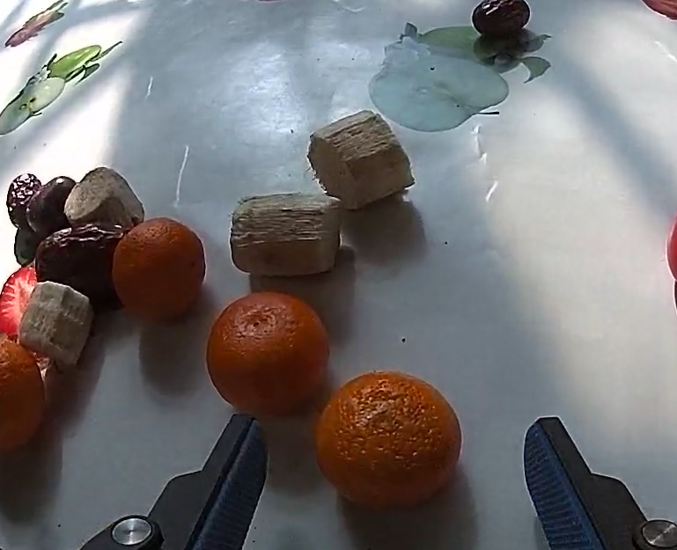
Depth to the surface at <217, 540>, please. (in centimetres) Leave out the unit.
8.2
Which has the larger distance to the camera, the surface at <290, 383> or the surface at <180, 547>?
surface at <290, 383>
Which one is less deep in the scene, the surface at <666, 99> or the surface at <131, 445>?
surface at <131, 445>
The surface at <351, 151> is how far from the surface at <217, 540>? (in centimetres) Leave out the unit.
12.2
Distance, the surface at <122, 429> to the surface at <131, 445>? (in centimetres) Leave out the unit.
0.7
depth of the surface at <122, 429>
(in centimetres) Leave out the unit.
15.3
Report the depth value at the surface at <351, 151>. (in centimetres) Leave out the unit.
16.7
